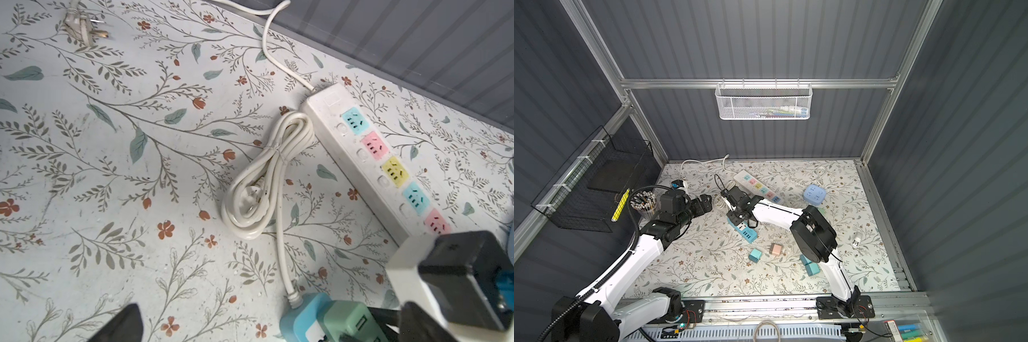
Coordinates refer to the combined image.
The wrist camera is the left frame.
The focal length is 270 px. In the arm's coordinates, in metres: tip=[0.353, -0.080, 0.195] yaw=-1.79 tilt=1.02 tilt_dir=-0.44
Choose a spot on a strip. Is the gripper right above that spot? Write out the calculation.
Strip: at (300, 324)
Where the gripper would land: (200, 326)
Error right in the image: about 0.086 m
Error up in the image: about 0.001 m
Image right, in the arm's axes = (cos(yaw), sin(yaw)) = (cos(-1.79), sin(-1.79)) = (-0.217, -0.976)
Image up, in the arm's axes = (-sin(yaw), cos(yaw)) = (0.976, -0.217)
Move = error right * image right + error up * image up = 0.086 * (-0.217, -0.976) + 0.001 * (0.976, -0.217) = (-0.018, -0.084) m
New position = tip + move = (0.353, -0.080) + (-0.018, -0.084) = (0.335, -0.164) m
Distance to move = sqrt((-0.018)^2 + (-0.084)^2) = 0.086 m
Lined up (within 0.02 m)? 0.086 >= 0.02, so no
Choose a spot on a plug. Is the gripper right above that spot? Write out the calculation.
Plug: at (348, 320)
Where the gripper would land: (200, 326)
Error right in the image: about 0.106 m
Error up in the image: about 0.002 m
Image right, in the arm's axes = (cos(yaw), sin(yaw)) = (cos(-1.79), sin(-1.79)) = (-0.217, -0.976)
Image up, in the arm's axes = (-sin(yaw), cos(yaw)) = (0.976, -0.217)
Move = error right * image right + error up * image up = 0.106 * (-0.217, -0.976) + 0.002 * (0.976, -0.217) = (-0.021, -0.104) m
New position = tip + move = (0.353, -0.080) + (-0.021, -0.104) = (0.332, -0.184) m
Distance to move = sqrt((-0.021)^2 + (-0.104)^2) = 0.106 m
Lined up (within 0.02 m)? 0.106 >= 0.02, so no
